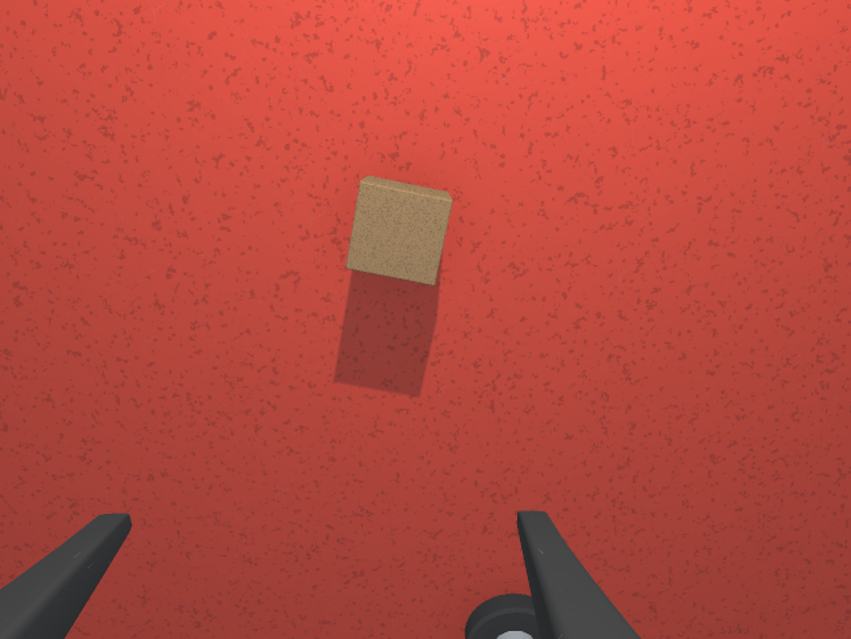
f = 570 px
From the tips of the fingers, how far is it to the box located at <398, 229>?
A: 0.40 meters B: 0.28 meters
B: 0.28 meters
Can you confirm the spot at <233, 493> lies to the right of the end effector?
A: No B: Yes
A: No
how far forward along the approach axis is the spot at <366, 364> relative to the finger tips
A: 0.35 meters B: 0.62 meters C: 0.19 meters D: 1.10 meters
A: 0.35 meters
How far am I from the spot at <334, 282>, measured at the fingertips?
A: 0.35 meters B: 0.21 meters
A: 0.35 meters
